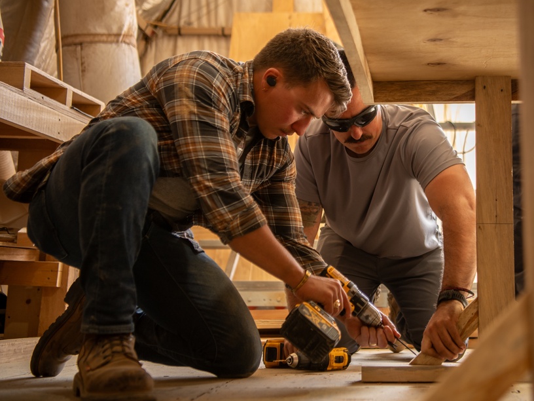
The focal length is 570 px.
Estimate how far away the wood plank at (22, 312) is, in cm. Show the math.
Edge pixels: (22, 286), (22, 338)
Real size ≈ 24.0 cm
Size in the image = 338 - 286 = 52 px
Depth = focal length * real size / size in the image = 570 * 24.0 / 52 = 263.1 cm
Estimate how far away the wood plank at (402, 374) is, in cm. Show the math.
Edge pixels: (361, 374), (446, 374)
Real size ≈ 26.3 cm
Size in the image = 446 - 361 = 85 px
Depth = focal length * real size / size in the image = 570 * 26.3 / 85 = 176.4 cm
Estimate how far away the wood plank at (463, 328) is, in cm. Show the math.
Edge pixels: (409, 364), (477, 297)
Real size ≈ 31.1 cm
Size in the image = sqrt((477 - 409)^2 + (364 - 297)^2) = 95 px
Depth = focal length * real size / size in the image = 570 * 31.1 / 95 = 186.6 cm
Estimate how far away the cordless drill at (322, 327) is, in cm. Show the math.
Edge pixels: (299, 352), (361, 290)
Real size ≈ 25.5 cm
Size in the image = sqrt((361 - 299)^2 + (352 - 290)^2) = 88 px
Depth = focal length * real size / size in the image = 570 * 25.5 / 88 = 165.2 cm
